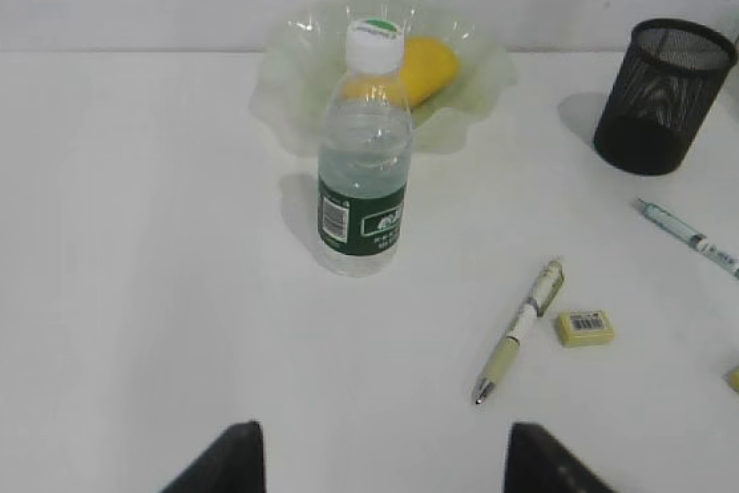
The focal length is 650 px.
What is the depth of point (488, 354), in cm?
42.9
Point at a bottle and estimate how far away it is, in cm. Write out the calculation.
Pixel: (366, 138)
Endpoints: (322, 141), (410, 154)
Apparent size = √((410 − 322)² + (154 − 141)²) = 89 px
Physical size ≈ 5.4 cm
Distance from the camera = focal length × physical size / apparent size = 650 × 5.4 / 89 = 39.4 cm
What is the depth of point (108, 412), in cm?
38.6
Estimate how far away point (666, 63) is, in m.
0.49
